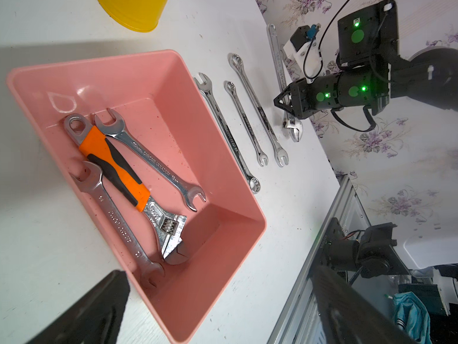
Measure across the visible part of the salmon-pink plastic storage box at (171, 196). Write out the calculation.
Physical size ≈ 23.3 cm
Endpoints: (87, 60), (226, 284)
Apparent size = √((226 − 87)² + (284 − 60)²) = 264 px
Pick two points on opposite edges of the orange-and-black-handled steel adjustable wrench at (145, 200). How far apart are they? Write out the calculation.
Physical size ≈ 19.6 cm
Endpoints: (79, 114), (185, 251)
Apparent size = √((185 − 79)² + (251 − 114)²) = 173 px
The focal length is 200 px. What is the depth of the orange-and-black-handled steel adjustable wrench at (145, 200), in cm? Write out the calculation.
Distance from the camera = focal length × physical size / apparent size = 200 × 19.6 / 173 = 22.7 cm
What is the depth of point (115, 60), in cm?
18.3
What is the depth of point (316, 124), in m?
0.690
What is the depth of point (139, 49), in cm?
29.1
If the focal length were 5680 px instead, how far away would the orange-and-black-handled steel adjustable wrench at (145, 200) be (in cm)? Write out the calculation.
Distance from the camera = focal length × physical size / apparent size = 5680 × 19.6 / 173 = 643.5 cm
